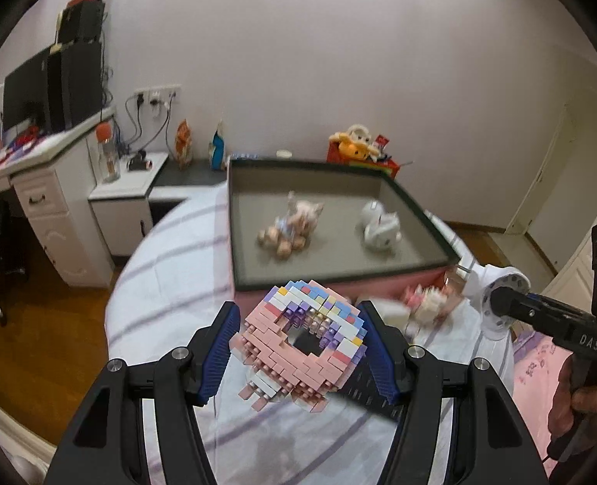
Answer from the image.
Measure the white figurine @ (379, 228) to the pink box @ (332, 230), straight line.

69mm

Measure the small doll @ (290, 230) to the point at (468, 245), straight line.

2206mm

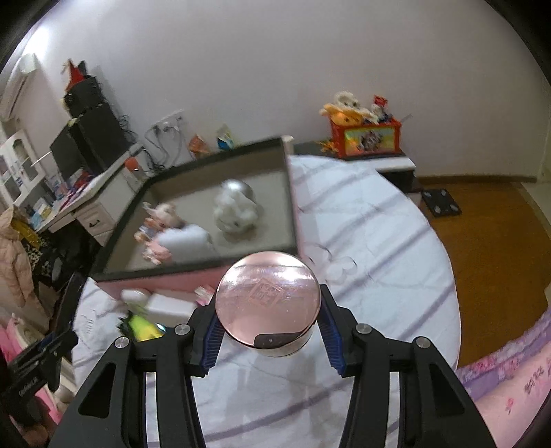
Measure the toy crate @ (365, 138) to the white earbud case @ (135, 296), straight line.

997mm

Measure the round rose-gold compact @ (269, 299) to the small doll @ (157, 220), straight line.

251mm

